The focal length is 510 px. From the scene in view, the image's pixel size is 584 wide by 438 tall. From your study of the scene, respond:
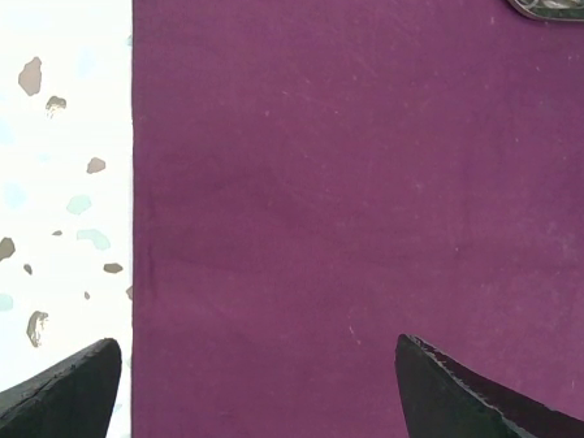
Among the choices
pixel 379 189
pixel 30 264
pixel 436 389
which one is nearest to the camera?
pixel 436 389

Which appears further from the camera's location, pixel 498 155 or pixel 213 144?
pixel 498 155

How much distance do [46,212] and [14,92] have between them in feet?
0.21

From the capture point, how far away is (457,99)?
12.50 inches

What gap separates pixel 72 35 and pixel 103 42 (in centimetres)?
1.6

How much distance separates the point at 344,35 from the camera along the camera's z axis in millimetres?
305

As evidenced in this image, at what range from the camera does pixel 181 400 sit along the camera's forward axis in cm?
29.0

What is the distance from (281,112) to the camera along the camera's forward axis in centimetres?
29.9

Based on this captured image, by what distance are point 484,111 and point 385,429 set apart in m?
0.21

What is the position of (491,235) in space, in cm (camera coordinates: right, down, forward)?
(12.6, 1.1, 32.2)

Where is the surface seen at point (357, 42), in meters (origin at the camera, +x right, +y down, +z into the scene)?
(0.038, -0.103, 0.307)

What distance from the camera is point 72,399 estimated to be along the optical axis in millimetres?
110

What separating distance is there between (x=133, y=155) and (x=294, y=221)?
0.323ft

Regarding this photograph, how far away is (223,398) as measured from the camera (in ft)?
0.96

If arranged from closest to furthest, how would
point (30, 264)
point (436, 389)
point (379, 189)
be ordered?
point (436, 389) < point (30, 264) < point (379, 189)

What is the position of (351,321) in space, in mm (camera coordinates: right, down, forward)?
(37, 63, 307)

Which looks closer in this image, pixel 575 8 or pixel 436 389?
pixel 436 389

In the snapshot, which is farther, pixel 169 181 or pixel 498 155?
pixel 498 155

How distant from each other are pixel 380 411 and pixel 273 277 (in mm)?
110

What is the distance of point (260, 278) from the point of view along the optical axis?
297 millimetres

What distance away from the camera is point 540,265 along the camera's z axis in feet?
1.08

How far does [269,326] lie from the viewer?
29.8cm

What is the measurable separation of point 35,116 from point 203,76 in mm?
94
